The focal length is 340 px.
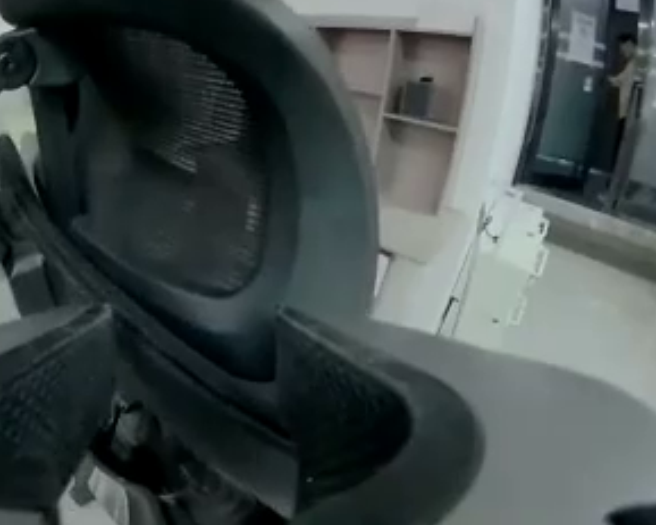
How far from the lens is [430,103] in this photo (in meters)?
1.069

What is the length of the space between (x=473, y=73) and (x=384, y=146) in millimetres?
388

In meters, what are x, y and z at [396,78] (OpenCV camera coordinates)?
(0.263, -0.587, 1.090)

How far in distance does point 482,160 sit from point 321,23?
0.753 m

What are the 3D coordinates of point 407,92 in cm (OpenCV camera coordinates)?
(28.9, -52.6, 107.7)

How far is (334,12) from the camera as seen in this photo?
116.0 centimetres

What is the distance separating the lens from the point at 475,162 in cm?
116.5

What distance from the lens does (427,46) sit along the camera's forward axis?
3.403ft

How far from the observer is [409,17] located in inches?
41.37

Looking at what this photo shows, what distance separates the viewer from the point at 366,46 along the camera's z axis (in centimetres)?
113.5

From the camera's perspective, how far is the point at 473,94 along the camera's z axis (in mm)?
1045

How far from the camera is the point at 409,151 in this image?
1.211 meters

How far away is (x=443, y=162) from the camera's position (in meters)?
1.172

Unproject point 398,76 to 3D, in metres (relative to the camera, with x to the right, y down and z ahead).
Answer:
(0.272, -0.596, 1.091)
